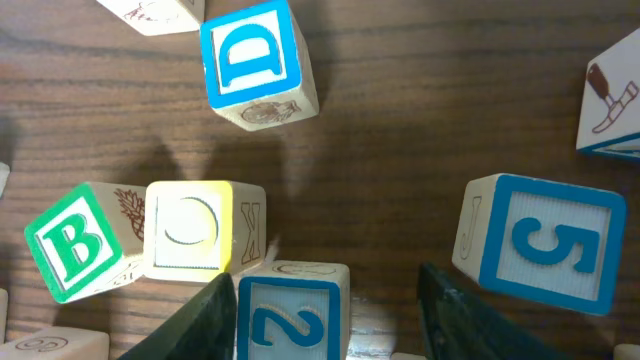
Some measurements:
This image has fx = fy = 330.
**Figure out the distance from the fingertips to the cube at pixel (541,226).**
0.062 metres

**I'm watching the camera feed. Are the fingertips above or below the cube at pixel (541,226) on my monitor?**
below

